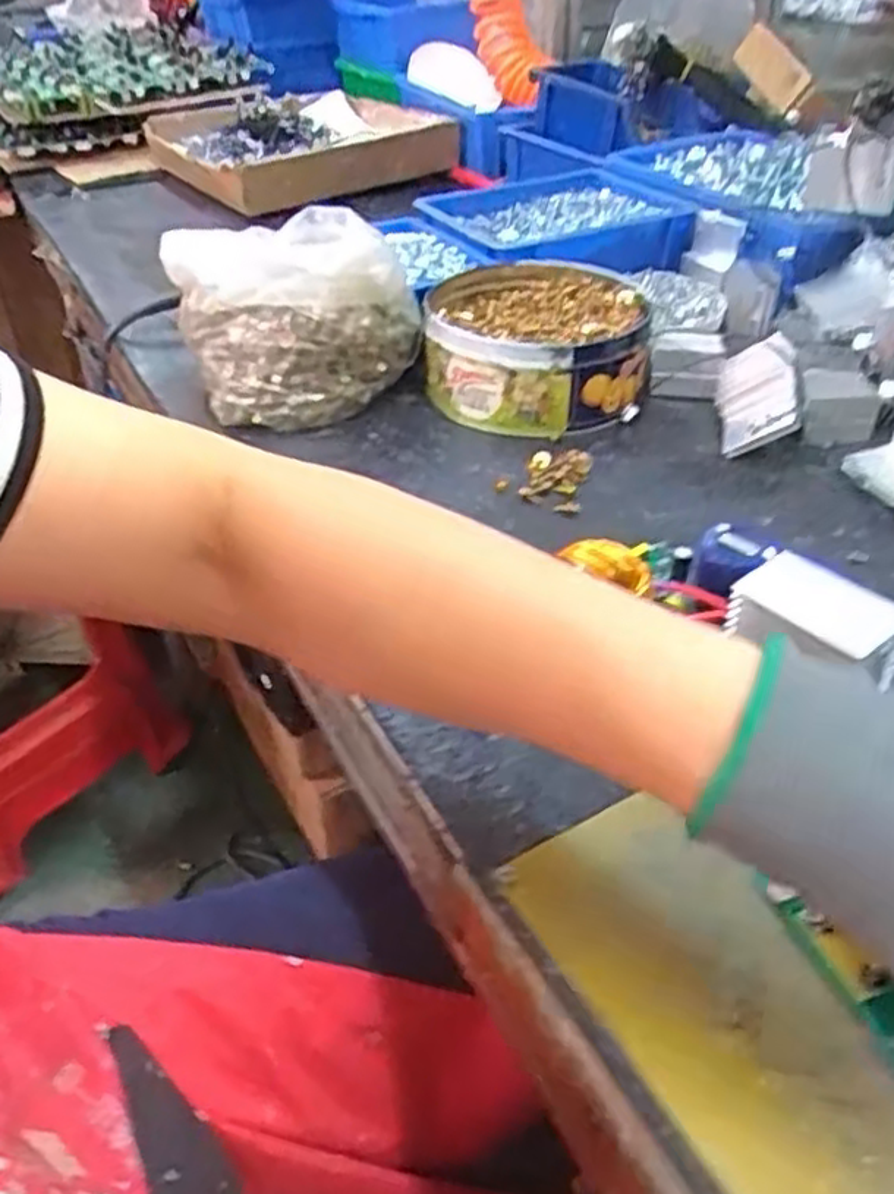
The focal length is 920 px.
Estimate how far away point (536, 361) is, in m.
0.59
